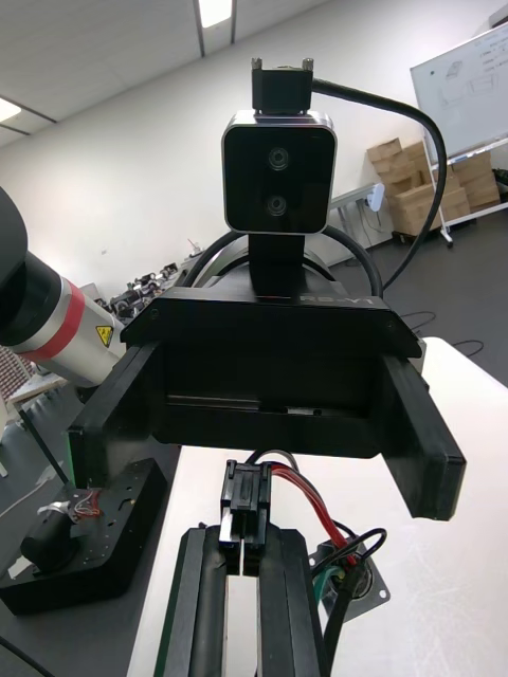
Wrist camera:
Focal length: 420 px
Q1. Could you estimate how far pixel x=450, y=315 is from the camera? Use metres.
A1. 2.84 meters

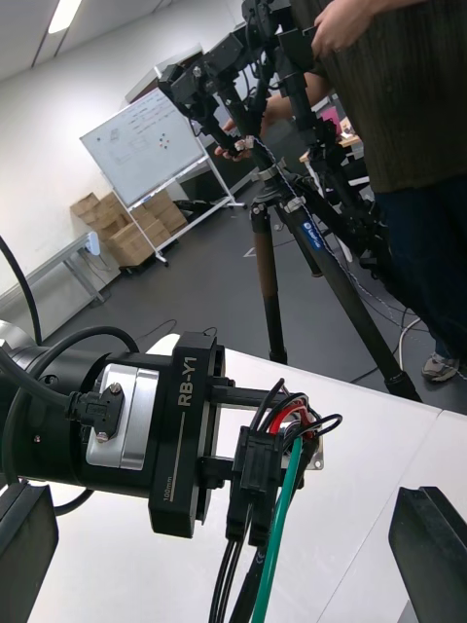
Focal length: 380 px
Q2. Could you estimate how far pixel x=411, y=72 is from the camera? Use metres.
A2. 0.81 meters

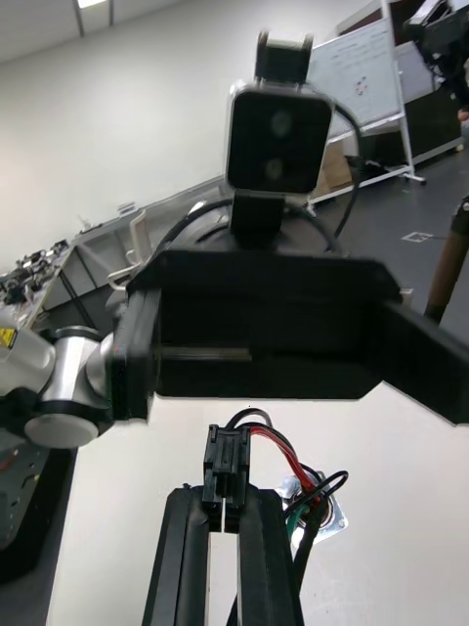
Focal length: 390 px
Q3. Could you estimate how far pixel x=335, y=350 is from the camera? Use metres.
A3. 0.17 meters

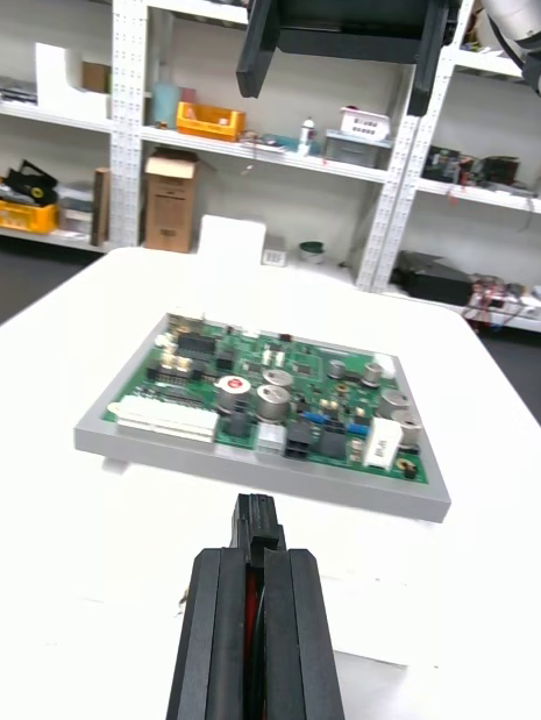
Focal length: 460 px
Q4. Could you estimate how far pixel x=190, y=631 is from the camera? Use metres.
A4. 0.08 meters

